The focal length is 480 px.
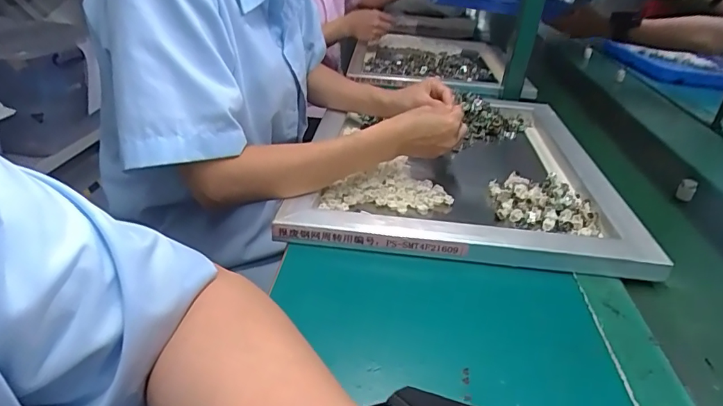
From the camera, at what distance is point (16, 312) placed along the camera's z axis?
211 millimetres

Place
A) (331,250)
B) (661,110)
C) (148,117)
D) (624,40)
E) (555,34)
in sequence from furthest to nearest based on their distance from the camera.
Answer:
(555,34) → (624,40) → (661,110) → (331,250) → (148,117)

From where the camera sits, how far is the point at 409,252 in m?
0.516

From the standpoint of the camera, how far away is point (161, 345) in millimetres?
271

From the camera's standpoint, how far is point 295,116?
2.325ft

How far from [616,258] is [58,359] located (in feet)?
1.623

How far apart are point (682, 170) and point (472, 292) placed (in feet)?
1.473

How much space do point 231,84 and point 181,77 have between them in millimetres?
57

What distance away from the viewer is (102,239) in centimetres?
26.1

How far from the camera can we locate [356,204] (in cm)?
60.1

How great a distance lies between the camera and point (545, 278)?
20.07 inches

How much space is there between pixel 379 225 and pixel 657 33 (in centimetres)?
132.1

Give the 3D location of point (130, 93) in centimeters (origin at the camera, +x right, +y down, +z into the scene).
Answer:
(-22.9, -10.8, 47.1)

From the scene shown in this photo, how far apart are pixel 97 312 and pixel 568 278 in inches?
17.45

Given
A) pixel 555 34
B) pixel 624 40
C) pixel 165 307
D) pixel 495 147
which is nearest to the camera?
pixel 165 307

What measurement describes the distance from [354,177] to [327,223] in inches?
4.93

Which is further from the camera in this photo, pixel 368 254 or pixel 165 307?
pixel 368 254

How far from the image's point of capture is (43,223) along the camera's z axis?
22.8 centimetres

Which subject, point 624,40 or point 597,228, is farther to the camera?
point 624,40

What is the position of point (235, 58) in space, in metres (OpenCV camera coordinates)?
(-0.147, -0.169, 0.557)

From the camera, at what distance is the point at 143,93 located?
470mm

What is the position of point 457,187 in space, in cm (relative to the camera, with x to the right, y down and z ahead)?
(13.2, -2.1, 65.1)
